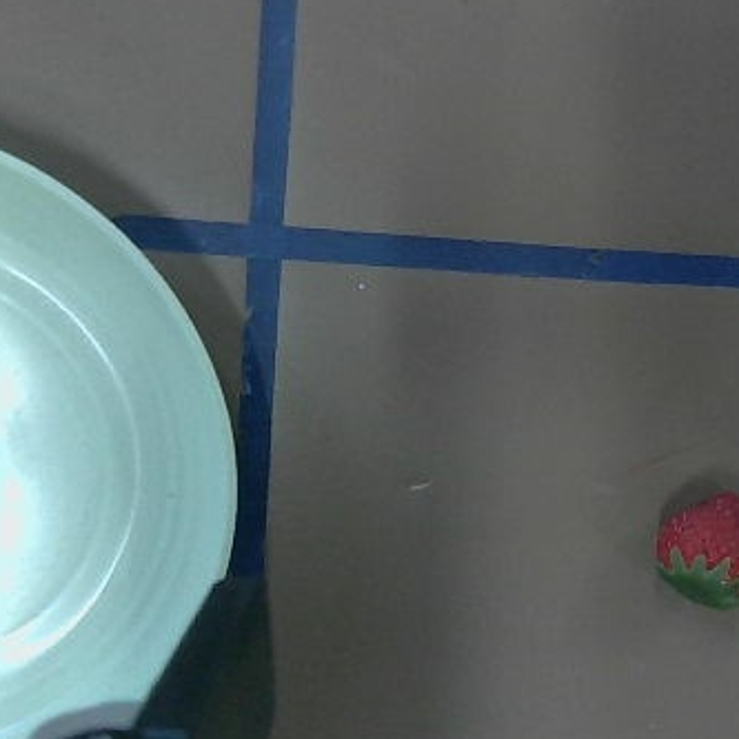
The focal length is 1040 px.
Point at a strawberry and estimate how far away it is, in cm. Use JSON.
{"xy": [704, 549], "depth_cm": 31.8}
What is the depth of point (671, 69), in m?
0.317
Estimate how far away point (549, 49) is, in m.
0.310
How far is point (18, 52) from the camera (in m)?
0.285
